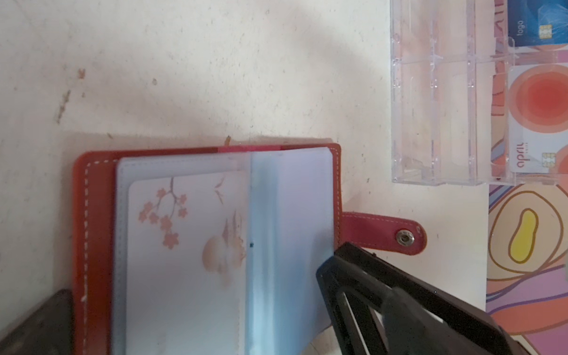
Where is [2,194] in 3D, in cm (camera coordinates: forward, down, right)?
(7.4, 0.5, -7.5)

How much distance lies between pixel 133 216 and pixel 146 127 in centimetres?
3.0

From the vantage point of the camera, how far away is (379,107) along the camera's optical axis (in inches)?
10.62

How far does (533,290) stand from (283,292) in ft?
2.302

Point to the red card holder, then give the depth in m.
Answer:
(94,244), 0.088 m

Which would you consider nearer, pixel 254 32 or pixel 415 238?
pixel 254 32

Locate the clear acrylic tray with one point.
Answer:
(435, 62)

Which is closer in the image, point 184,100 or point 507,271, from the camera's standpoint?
point 184,100

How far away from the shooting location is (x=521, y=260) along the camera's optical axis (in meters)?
0.697

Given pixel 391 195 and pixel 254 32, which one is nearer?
pixel 254 32

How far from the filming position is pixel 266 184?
0.473ft

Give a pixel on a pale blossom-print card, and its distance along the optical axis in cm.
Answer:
(185, 268), 11.3 cm

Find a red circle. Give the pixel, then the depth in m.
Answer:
(549, 117), 0.301 m

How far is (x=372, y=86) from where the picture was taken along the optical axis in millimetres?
258

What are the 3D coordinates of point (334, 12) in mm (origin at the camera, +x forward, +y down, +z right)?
(202, -101, 32)

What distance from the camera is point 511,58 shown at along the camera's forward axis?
0.295 m

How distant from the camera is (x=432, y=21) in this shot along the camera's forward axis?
28.8 centimetres

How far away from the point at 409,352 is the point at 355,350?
0.081m

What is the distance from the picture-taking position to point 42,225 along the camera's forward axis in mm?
83

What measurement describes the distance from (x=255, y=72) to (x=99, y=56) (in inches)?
2.91

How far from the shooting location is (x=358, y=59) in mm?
234
